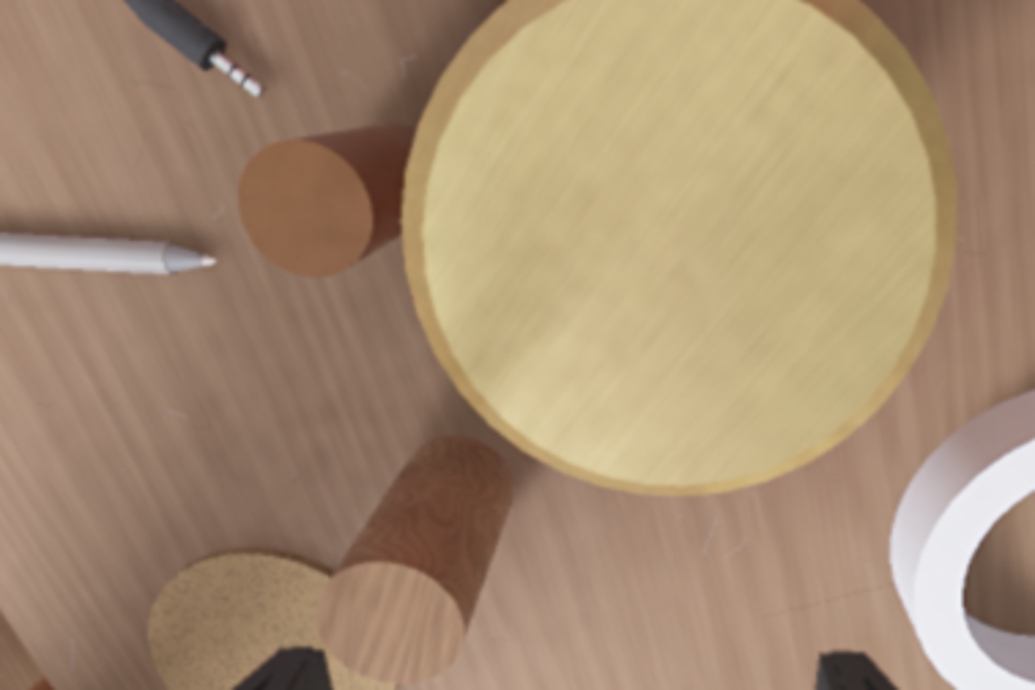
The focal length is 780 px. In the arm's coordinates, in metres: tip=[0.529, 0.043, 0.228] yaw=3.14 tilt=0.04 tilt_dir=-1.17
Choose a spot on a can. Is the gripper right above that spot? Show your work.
Can: at (680, 217)
Going straight down, the gripper lands at: (622, 338)
Gap right in the picture ≈ 0.013 m
Gap up in the picture ≈ 0.051 m
Picture right, in the arm's axes = (cos(yaw), sin(yaw)) = (cos(3.14), sin(3.14)) = (-1.000, 0.002)
Picture up, in the arm's axes = (-sin(yaw), cos(yaw)) = (-0.002, -1.000)
Move = gap right × picture right + gap up × picture up = 0.013 × (-1.000, 0.002) + 0.051 × (-0.002, -1.000) = (-0.013, -0.051) m
Target = tip + move = (0.529, 0.043) + (-0.013, -0.051) = (0.516, -0.008) m
Distance to move = √((-0.013)² + (-0.051)²) = 0.053 m
Lined up (within 0.02 m)? 0.053 ≥ 0.02, so no
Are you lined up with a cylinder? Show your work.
Cylinder: at (417, 565)
Going straight down, the gripper lands at: (622, 338)
Gap right in the picture ≈ -0.044 m
Gap up in the picture ≈ -0.033 m
Picture right, in the arm's axes = (cos(yaw), sin(yaw)) = (cos(3.14), sin(3.14)) = (-1.000, 0.002)
Picture up, in the arm's axes = (-sin(yaw), cos(yaw)) = (-0.002, -1.000)
Move = gap right × picture right + gap up × picture up = -0.044 × (-1.000, 0.002) + (-0.033) × (-0.002, -1.000) = (0.044, 0.033) m
Target = tip + move = (0.529, 0.043) + (0.044, 0.033) = (0.573, 0.076) m
Distance to move = √(0.044² + 0.033²) = 0.055 m
Lined up (within 0.02 m)? 0.055 ≥ 0.02, so no
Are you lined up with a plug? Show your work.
Plug: at (184, 31)
Going straight down, the gripper lands at: (622, 338)
Gap right in the picture ≈ -0.103 m
Gap up in the picture ≈ 0.079 m
Picture right, in the arm's axes = (cos(yaw), sin(yaw)) = (cos(3.14), sin(3.14)) = (-1.000, 0.002)
Picture up, in the arm's axes = (-sin(yaw), cos(yaw)) = (-0.002, -1.000)
Move = gap right × picture right + gap up × picture up = -0.103 × (-1.000, 0.002) + 0.079 × (-0.002, -1.000) = (0.103, -0.079) m
Target = tip + move = (0.529, 0.043) + (0.103, -0.079) = (0.632, -0.036) m
Distance to move = √(0.103² + (-0.079)²) = 0.130 m
Lined up (within 0.02 m)? 0.130 ≥ 0.02, so no
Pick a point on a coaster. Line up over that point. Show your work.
Coaster: at (245, 625)
Going straight down, the gripper lands at: (622, 338)
Gap right in the picture ≈ -0.129 m
Gap up in the picture ≈ -0.099 m
Picture right, in the arm's axes = (cos(yaw), sin(yaw)) = (cos(3.14), sin(3.14)) = (-1.000, 0.002)
Picture up, in the arm's axes = (-sin(yaw), cos(yaw)) = (-0.002, -1.000)
Move = gap right × picture right + gap up × picture up = -0.129 × (-1.000, 0.002) + (-0.099) × (-0.002, -1.000) = (0.129, 0.099) m
Target = tip + move = (0.529, 0.043) + (0.129, 0.099) = (0.658, 0.142) m
Distance to move = √(0.129² + 0.099²) = 0.163 m
Lined up before moving (within 0.02 m)? 0.163 ≥ 0.02, so no
